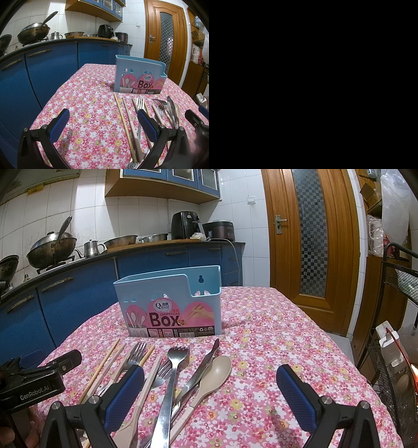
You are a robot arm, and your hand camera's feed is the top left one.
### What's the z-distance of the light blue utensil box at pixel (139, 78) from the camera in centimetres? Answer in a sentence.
The light blue utensil box at pixel (139, 78) is at a depth of 22.4cm.

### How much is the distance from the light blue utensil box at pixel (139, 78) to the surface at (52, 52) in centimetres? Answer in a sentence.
The distance from the light blue utensil box at pixel (139, 78) to the surface at (52, 52) is 49.6cm.

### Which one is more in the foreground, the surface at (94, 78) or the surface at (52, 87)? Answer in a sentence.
The surface at (94, 78) and the surface at (52, 87) differ in depth, and the closer of them is the surface at (94, 78).

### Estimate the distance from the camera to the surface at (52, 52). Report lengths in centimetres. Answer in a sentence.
From where the picture was taken, the surface at (52, 52) is about 38.6cm away.

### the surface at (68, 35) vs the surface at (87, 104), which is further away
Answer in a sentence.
Out of the surface at (68, 35) and the surface at (87, 104), the one further from the camera is the surface at (68, 35).

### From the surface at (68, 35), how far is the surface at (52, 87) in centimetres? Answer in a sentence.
The Euclidean distance from the surface at (68, 35) to the surface at (52, 87) measures 55.2cm.

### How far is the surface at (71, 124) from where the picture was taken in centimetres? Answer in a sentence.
The camera is separated from the surface at (71, 124) by 14.2cm.

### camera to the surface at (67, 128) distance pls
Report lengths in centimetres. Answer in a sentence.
Looking through the camera, the surface at (67, 128) is about 13.3cm away.

